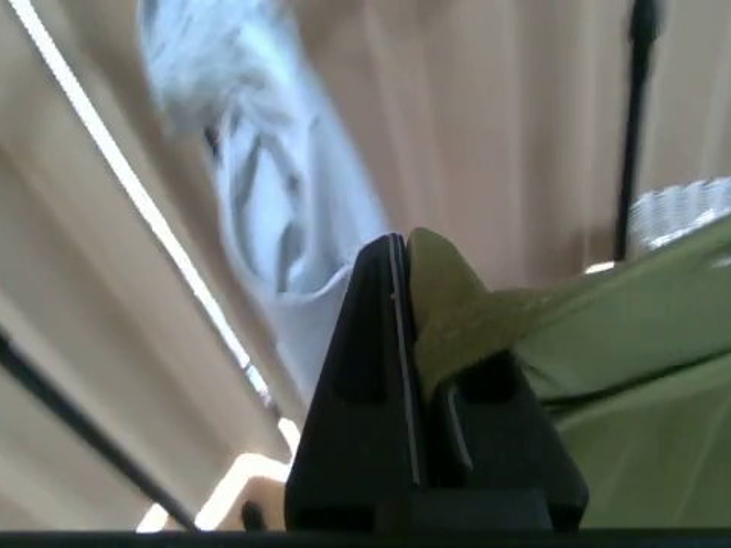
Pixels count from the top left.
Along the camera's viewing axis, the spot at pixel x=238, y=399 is 97.6 cm out.
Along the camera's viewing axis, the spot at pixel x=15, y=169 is 64.6 cm out.
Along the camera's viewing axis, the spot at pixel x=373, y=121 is 77.6 cm out.
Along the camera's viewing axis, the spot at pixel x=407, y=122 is 80.0 cm out.
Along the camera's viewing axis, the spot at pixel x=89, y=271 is 75.8 cm out.
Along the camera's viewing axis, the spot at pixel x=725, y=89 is 106.6 cm out.
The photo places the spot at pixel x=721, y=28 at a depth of 95.4 cm.
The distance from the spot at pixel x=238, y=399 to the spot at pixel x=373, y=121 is 58.7 cm.
